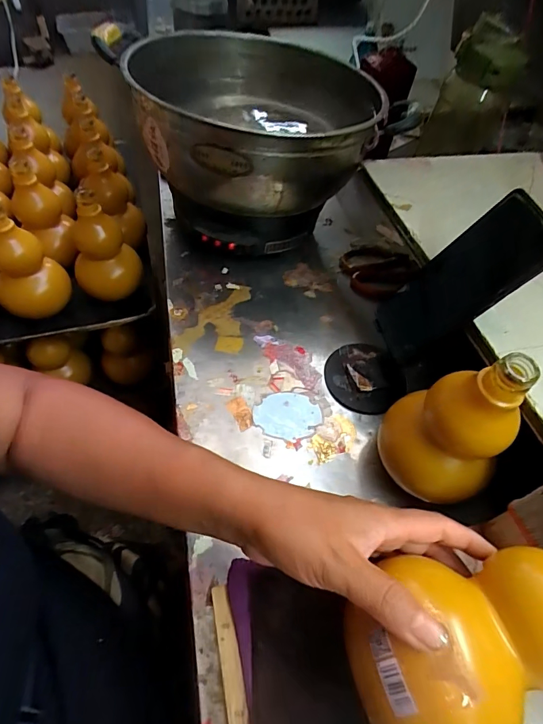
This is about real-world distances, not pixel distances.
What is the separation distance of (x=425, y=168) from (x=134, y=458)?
47.1 centimetres

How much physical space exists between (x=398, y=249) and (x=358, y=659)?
0.54 metres

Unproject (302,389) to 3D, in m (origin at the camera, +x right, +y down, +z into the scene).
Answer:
(0.034, 0.030, 0.455)

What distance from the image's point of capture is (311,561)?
21.9cm

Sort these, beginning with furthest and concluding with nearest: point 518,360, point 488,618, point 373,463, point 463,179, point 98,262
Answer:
point 98,262
point 463,179
point 373,463
point 518,360
point 488,618

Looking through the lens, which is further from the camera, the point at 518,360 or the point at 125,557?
the point at 125,557

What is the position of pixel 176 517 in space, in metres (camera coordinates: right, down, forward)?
(-0.063, 0.104, 0.278)

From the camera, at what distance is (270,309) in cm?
52.7

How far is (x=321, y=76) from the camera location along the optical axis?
55.8 cm

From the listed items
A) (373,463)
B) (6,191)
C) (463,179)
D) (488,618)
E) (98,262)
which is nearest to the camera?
(488,618)

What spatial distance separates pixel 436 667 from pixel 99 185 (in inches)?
27.48

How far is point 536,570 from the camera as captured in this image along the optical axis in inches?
9.10

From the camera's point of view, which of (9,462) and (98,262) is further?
(98,262)

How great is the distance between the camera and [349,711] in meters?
0.25

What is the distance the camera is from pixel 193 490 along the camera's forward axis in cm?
26.1

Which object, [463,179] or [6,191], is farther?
[6,191]

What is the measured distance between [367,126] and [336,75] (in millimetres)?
180

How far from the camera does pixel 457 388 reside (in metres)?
0.32

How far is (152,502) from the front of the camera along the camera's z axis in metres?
0.28

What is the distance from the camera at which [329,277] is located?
0.58 m

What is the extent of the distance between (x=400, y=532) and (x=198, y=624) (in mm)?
179

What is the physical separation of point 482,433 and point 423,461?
0.07m

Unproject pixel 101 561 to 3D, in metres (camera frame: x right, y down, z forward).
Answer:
(-0.162, 0.191, 0.396)
